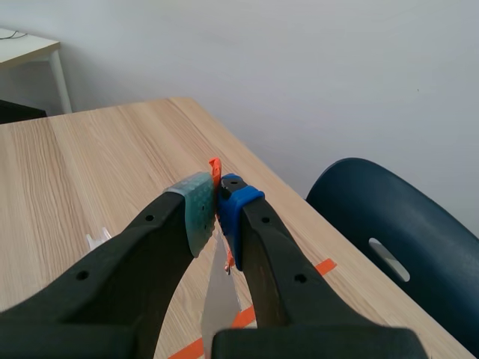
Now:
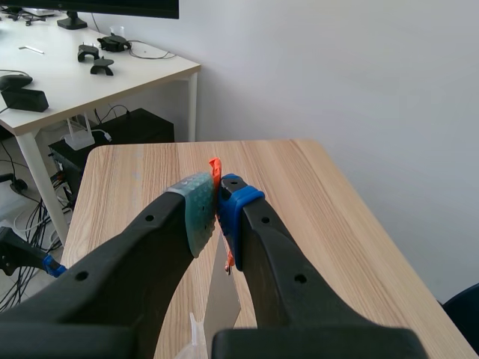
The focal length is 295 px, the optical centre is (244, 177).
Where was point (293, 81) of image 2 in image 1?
[159, 47]
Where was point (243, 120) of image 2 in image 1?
[121, 95]
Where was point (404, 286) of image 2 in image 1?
[272, 189]
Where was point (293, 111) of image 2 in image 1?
[166, 78]
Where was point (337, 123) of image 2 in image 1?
[209, 81]
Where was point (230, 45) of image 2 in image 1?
[87, 17]
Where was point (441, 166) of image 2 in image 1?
[296, 104]
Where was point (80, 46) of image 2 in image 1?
out of view
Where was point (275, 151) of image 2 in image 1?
[153, 110]
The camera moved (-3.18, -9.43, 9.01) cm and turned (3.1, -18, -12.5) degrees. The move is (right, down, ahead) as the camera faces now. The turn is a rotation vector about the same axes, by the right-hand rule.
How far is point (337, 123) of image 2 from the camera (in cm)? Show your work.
Match in image 1: (209, 81)
Lens distortion: small
Without the rotation = (209, 81) rotated by (-3.1, 18, 12.5) degrees = (322, 101)
Shift in y = 101 - 123 = -22 px
Pixels from centre = 101 - 177 = -76 px
Depth = (focal length × move down - pixels from centre × move ahead) / shift = (295 × (-9.43) - (-76) × 9.01) / (-22) = (-2781.85 - (-684.76)) / (-22) = -2097.09 / (-22) = 95.3 cm
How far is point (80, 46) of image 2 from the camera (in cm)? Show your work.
Match in image 1: out of view, so can't triangulate
Depth ≈ 108.2 cm
